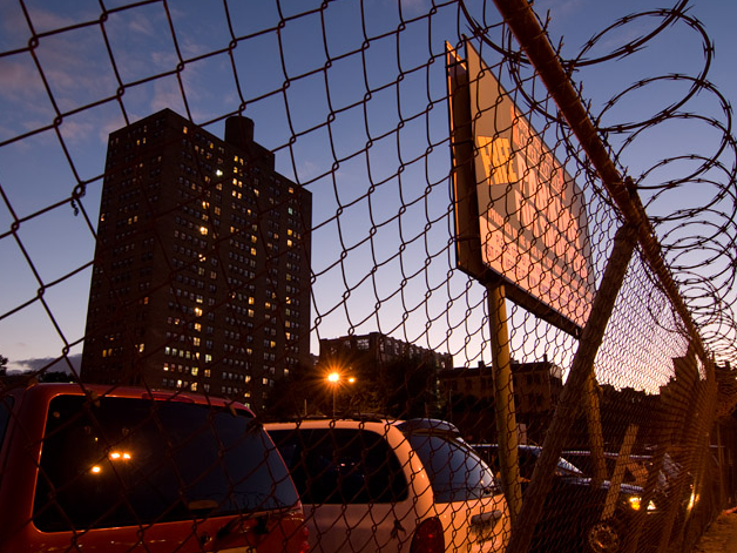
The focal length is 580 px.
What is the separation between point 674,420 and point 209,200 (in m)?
5.34

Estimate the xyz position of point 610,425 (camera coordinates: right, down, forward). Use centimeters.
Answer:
(186, 114, 456)

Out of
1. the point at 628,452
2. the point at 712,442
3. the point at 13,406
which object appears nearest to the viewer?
the point at 13,406

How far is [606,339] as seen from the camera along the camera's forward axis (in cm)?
406

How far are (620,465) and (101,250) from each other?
416cm

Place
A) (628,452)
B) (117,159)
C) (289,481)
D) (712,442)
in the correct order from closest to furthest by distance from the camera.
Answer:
1. (117,159)
2. (289,481)
3. (628,452)
4. (712,442)

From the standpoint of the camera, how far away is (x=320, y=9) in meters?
1.51

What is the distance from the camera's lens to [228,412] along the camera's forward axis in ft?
10.1

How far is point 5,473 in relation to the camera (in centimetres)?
213

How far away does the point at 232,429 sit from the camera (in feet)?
10.4

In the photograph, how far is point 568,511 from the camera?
6767mm

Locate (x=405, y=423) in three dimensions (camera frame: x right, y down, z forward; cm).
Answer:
(26, 106, 423)

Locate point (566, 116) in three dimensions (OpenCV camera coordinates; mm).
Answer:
(877, -710, 2620)

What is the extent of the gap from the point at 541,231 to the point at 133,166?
458cm

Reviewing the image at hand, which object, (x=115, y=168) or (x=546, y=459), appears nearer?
(x=115, y=168)

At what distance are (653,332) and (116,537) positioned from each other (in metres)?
4.98

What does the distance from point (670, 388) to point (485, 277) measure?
2.89 m

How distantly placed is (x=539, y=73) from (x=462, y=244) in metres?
2.41

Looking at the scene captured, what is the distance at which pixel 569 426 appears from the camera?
242 cm

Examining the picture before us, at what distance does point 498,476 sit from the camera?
20.5ft

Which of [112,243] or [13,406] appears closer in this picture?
[112,243]

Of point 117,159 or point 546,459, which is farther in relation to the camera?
point 546,459

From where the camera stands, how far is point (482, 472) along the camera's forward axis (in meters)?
5.03
